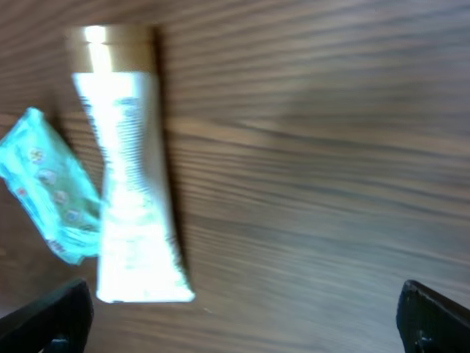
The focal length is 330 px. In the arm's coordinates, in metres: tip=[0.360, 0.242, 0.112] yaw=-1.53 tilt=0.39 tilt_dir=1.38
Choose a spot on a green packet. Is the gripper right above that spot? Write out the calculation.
Green packet: at (31, 158)
Going straight down, the gripper lands at: (317, 175)
Error right in the image: about -0.218 m
Error up in the image: about -0.005 m (as if seen from straight overhead; perspective puts the point's pixel above the landing spot)
Image right, in the arm's axes = (cos(yaw), sin(yaw)) = (cos(-1.53), sin(-1.53)) = (0.041, -0.999)
Image up, in the arm's axes = (-sin(yaw), cos(yaw)) = (0.999, 0.041)
Move = error right * image right + error up * image up = -0.218 * (0.041, -0.999) + (-0.005) * (0.999, 0.041) = (-0.014, 0.218) m
New position = tip + move = (0.360, 0.242) + (-0.014, 0.218) = (0.346, 0.460) m
Length of the move = sqrt((-0.014)^2 + 0.218^2) = 0.218 m
Lined up (within 0.02 m)? 0.218 >= 0.02, so no
